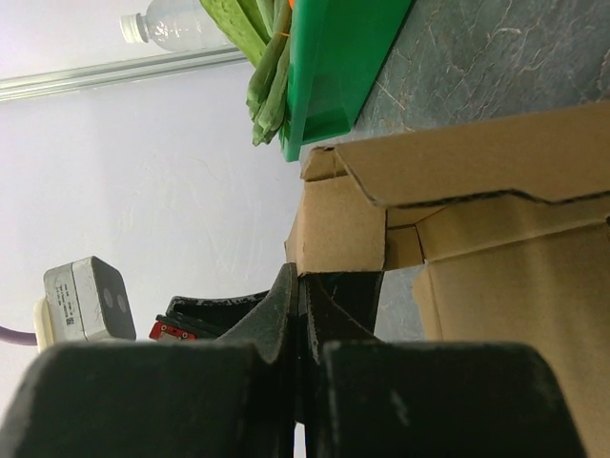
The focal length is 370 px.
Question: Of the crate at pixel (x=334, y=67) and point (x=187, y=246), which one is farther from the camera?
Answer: Point (x=187, y=246).

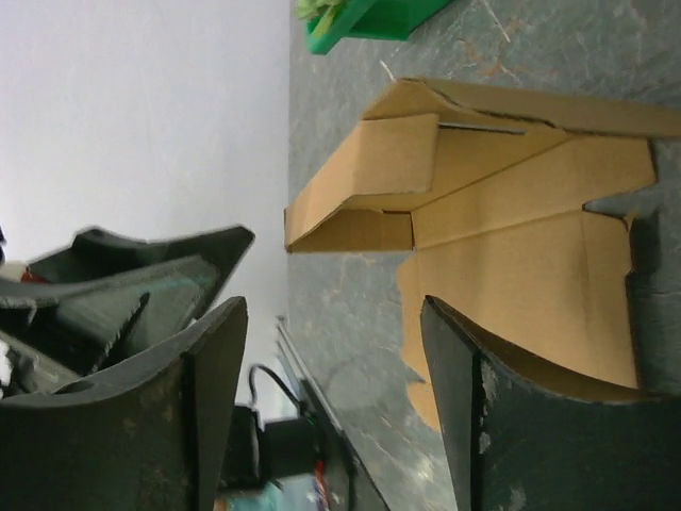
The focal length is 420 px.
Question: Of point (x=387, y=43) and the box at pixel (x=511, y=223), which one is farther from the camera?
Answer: Point (x=387, y=43).

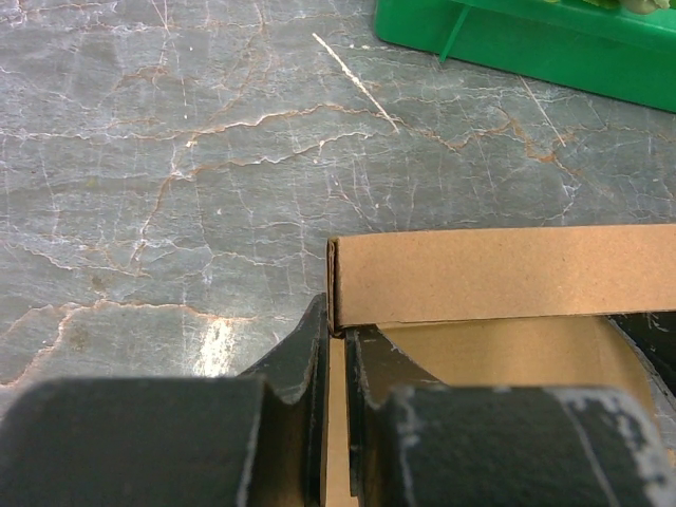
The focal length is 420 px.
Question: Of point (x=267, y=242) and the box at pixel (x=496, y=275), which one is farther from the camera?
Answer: Point (x=267, y=242).

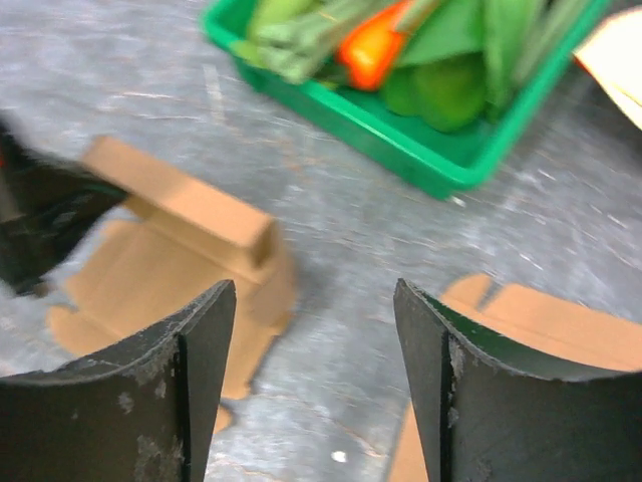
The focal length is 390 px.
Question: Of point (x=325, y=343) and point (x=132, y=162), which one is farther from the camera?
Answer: Point (x=325, y=343).

